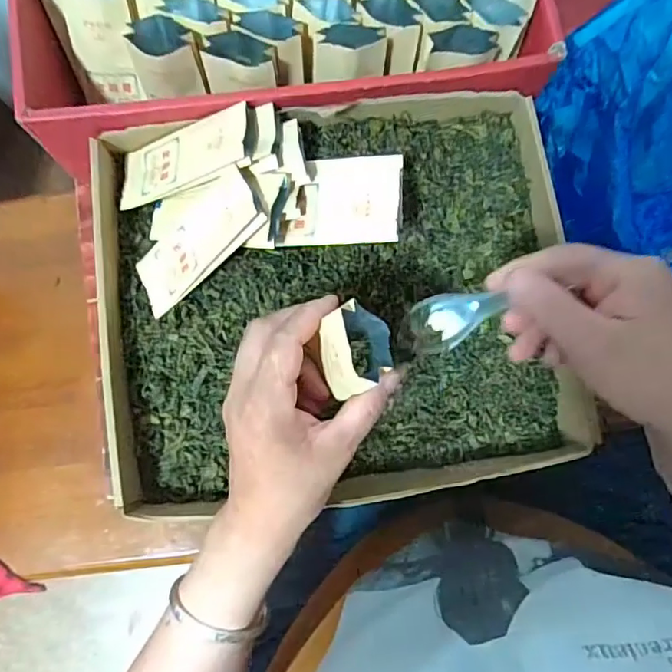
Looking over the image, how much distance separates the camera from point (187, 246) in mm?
377

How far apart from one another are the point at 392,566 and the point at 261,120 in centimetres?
32.0

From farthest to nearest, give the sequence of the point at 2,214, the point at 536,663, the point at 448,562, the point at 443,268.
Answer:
the point at 2,214 > the point at 443,268 > the point at 448,562 > the point at 536,663

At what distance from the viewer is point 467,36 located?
0.39 meters

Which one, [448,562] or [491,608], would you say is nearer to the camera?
[491,608]

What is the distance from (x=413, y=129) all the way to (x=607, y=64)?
0.507ft

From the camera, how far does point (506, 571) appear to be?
0.31 metres

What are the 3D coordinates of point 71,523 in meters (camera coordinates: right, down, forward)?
(-0.270, 0.192, 0.554)

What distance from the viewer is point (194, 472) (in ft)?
1.25

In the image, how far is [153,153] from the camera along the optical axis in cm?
40.4

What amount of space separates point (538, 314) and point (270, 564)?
0.682ft

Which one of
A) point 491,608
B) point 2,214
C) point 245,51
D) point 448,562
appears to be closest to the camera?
point 491,608

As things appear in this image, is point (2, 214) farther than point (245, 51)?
Yes

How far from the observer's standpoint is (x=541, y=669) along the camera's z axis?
228 millimetres

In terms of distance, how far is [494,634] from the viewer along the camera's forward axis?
0.833ft

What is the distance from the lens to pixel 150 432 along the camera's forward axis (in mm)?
384

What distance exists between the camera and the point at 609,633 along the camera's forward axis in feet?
0.77

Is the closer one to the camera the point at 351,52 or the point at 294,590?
the point at 351,52

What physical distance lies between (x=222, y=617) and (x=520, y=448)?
0.23m

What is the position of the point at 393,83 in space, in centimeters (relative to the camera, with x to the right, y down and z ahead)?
(4.1, -18.1, 38.8)

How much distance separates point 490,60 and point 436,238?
13.2 centimetres

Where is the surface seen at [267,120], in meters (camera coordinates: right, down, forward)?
(-0.049, -0.152, 0.384)
